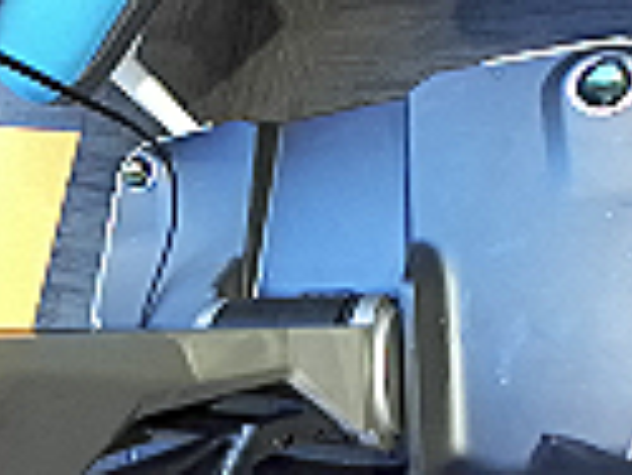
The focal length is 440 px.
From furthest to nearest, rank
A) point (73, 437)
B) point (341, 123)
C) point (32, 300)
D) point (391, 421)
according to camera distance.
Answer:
point (32, 300), point (341, 123), point (391, 421), point (73, 437)

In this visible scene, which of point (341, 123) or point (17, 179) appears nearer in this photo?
point (341, 123)

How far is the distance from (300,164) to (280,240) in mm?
106

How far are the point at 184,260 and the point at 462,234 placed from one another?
1.090 ft

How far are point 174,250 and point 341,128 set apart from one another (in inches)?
10.35

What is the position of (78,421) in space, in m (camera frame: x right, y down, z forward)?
(-0.079, 0.061, 0.146)

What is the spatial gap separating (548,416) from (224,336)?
287 mm

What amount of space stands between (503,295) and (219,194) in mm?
349

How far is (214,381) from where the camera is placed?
0.679 ft

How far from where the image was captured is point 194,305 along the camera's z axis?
20.63 inches

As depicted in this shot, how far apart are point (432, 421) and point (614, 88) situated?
33.3cm

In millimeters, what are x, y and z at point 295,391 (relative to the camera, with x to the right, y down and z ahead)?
(-13, 101, 289)

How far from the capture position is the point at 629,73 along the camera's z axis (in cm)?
38.5

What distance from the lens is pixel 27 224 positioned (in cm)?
106.2

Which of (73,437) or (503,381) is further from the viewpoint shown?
(503,381)

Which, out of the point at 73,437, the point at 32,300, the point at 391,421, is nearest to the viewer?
the point at 73,437

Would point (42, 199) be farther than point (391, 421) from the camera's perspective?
Yes

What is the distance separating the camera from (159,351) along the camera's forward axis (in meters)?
0.18

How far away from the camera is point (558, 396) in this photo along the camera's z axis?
35.4cm

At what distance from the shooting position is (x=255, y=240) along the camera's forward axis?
532mm

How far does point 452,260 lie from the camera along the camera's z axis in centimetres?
41.5

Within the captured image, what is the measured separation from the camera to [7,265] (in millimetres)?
1073

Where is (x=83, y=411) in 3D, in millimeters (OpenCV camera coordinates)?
(-78, 59, 147)
